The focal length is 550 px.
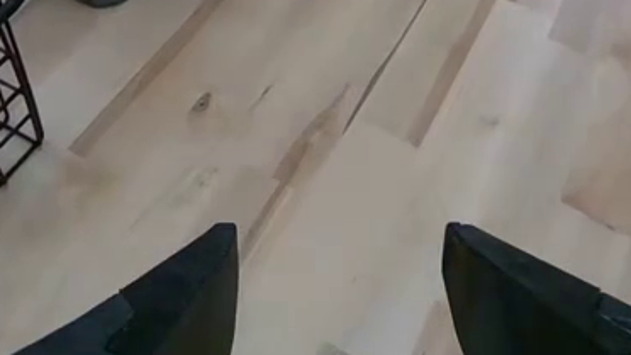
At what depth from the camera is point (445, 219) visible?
316mm

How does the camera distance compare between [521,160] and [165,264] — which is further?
[521,160]

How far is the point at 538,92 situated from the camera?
366 mm

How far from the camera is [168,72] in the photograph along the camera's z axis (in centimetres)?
34.1

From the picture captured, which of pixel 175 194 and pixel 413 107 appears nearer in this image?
pixel 175 194

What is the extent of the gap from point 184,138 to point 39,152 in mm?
81

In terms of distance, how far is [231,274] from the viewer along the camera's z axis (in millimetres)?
95

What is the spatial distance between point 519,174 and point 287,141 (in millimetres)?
141

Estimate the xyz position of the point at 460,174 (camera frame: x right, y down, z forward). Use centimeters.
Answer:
(8.6, -0.2, 33.1)

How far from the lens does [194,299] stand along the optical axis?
0.074 meters

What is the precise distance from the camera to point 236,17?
1.204 ft

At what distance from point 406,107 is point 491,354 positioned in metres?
0.272

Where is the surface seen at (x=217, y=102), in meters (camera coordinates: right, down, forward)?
(-0.060, -0.046, 0.334)

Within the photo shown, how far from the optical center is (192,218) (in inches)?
11.76

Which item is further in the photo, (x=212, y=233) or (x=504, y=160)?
(x=504, y=160)

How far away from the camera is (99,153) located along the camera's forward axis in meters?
0.309

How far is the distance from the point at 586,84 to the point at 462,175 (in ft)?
0.403

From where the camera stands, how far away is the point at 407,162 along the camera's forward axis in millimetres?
331

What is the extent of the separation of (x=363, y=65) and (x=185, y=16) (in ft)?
0.408

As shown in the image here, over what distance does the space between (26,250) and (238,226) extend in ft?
0.361

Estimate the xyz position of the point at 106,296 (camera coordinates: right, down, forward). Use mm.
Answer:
(-105, 59, 274)

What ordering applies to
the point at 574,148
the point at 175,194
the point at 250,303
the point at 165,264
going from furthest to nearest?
the point at 574,148 > the point at 175,194 > the point at 250,303 > the point at 165,264

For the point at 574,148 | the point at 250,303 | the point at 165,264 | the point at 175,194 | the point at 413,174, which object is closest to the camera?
the point at 165,264
